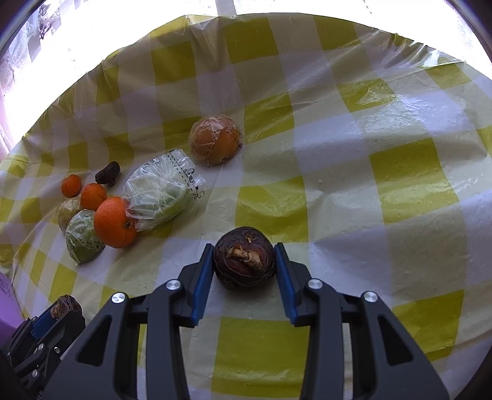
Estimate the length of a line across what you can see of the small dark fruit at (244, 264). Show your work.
True size ~ 3.9 cm
Edge pixels: (239, 227), (248, 288)
Apparent size = sqrt((248 - 239)**2 + (288 - 227)**2) = 62 px
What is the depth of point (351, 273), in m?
0.107
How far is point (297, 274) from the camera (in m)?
0.087
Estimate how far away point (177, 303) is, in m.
0.070
